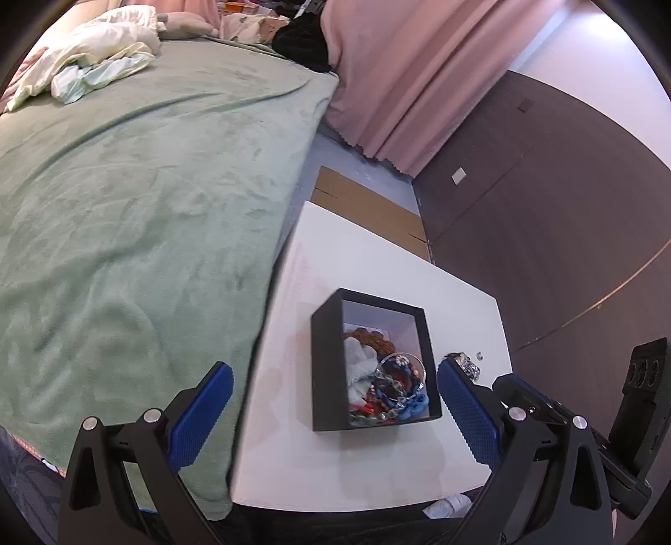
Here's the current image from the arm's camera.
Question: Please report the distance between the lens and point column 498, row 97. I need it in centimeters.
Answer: 101.5 cm.

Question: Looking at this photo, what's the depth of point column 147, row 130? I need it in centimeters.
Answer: 28.1 cm.

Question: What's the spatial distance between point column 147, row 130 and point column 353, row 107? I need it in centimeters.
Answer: 142.5 cm.

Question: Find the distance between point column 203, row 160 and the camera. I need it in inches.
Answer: 12.0 in.

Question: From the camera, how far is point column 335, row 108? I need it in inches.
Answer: 53.7 in.

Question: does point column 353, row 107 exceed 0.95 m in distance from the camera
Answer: Yes.

